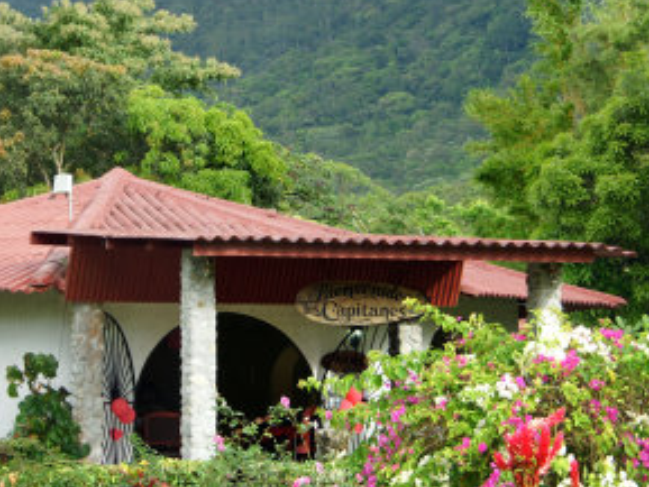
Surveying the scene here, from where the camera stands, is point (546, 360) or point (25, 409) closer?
point (546, 360)

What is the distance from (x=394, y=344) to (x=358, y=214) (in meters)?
18.3

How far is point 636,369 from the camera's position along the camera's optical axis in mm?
7179

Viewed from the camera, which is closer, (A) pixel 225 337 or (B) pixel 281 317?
(B) pixel 281 317

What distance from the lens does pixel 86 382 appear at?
15.7m

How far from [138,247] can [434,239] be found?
3.50 meters

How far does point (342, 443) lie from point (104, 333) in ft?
11.9

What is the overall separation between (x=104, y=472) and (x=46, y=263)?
6.31 m

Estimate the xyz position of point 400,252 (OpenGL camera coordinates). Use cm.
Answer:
(89, -10, -1498)

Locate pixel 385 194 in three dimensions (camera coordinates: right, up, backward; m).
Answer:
(2.01, 1.66, -42.71)

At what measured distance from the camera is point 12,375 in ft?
53.3

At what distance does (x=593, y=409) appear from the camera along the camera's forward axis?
7053 mm

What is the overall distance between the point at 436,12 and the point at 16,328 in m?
44.9

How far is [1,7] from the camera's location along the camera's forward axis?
40.0 meters

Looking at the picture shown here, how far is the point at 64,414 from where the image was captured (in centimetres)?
1565

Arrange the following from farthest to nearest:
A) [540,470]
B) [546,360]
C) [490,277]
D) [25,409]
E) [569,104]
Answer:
[569,104], [490,277], [25,409], [546,360], [540,470]

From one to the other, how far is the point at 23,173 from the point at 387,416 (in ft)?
87.0

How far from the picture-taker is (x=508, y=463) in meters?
4.25

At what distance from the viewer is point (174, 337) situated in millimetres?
18277

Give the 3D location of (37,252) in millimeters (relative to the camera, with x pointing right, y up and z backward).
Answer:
(-3982, -125, -17354)

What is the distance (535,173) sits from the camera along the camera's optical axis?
1148 inches

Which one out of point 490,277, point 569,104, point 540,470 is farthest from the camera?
point 569,104
